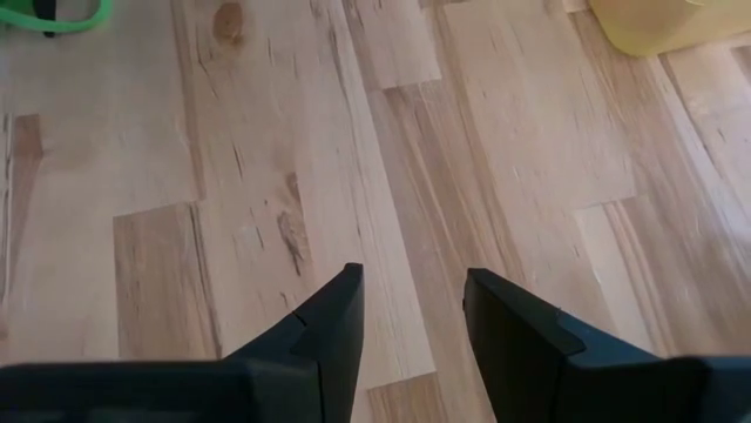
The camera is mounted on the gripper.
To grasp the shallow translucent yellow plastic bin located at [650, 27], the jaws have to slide right.
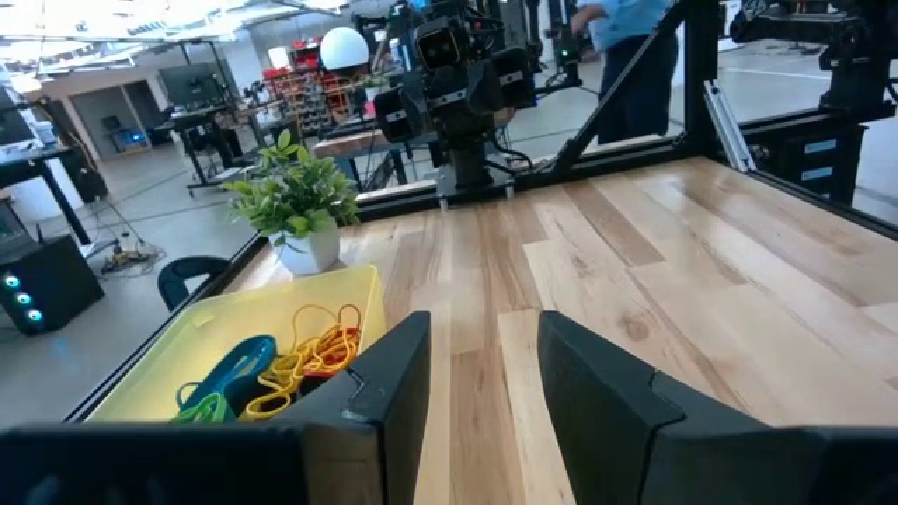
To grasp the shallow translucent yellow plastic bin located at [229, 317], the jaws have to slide left.
